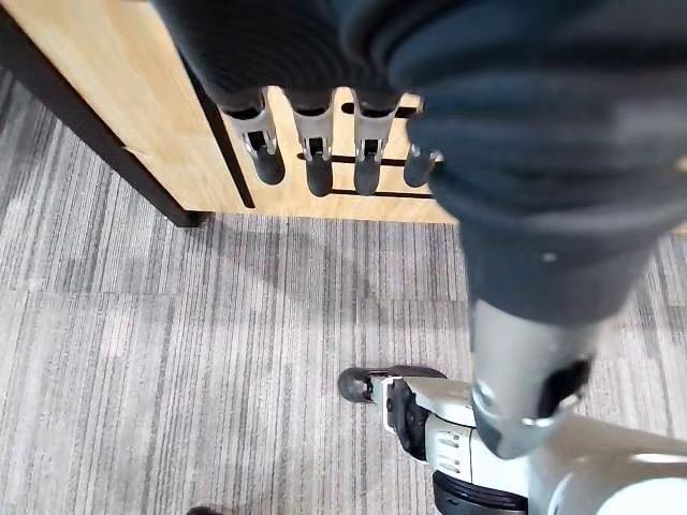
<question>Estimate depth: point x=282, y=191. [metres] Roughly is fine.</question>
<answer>0.48 metres</answer>
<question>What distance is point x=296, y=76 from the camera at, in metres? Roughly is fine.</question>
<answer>0.07 metres</answer>
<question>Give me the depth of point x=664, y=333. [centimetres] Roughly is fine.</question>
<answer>71 centimetres</answer>
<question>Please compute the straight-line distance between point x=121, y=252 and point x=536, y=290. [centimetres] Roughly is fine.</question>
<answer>73 centimetres</answer>
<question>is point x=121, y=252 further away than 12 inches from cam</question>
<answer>Yes</answer>
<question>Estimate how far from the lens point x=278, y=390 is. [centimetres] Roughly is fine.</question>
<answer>60 centimetres</answer>
